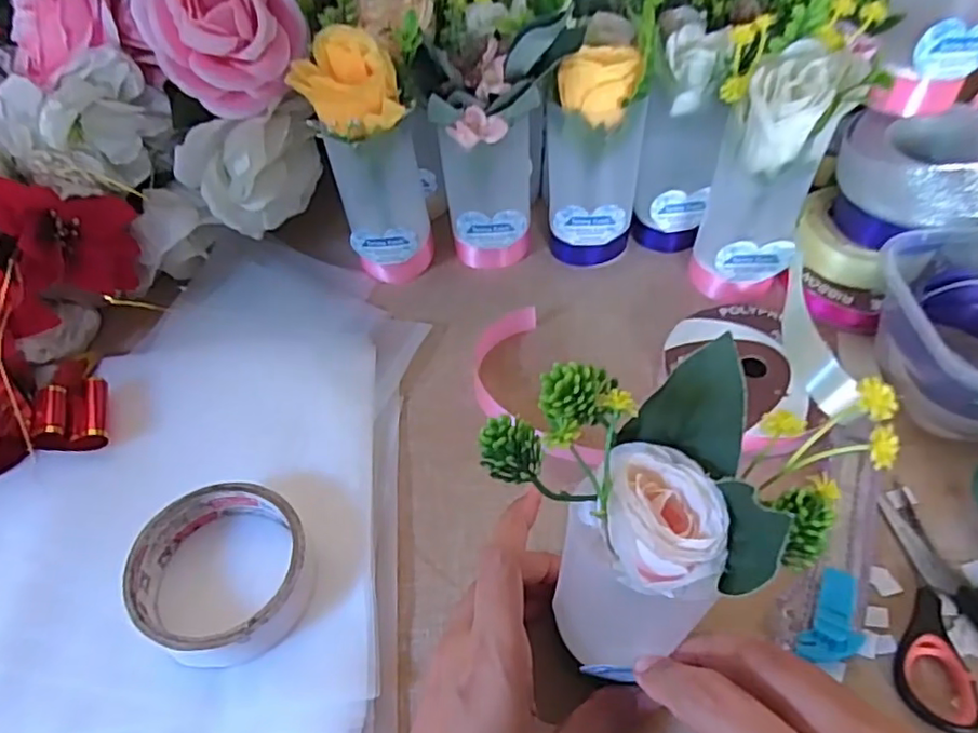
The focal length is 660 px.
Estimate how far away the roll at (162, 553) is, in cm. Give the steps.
Endpoints: (122, 575), (313, 575)
Physical size ≈ 9.3 cm
Apparent size = 313 − 122 = 191 px
Depth = focal length × physical size / apparent size = 660 × 9.3 / 191 = 32.1 cm
